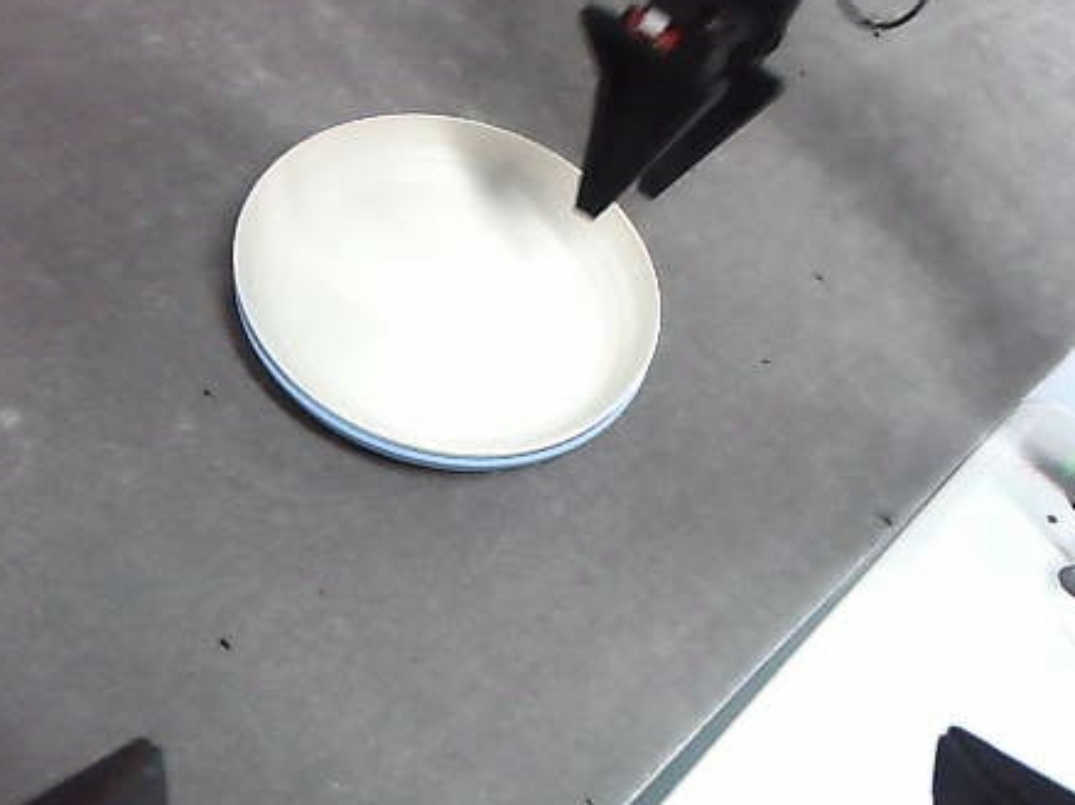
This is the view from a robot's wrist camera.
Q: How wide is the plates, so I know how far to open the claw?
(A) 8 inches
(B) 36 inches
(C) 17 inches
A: A
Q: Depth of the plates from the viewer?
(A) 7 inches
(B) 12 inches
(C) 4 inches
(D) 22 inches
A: D
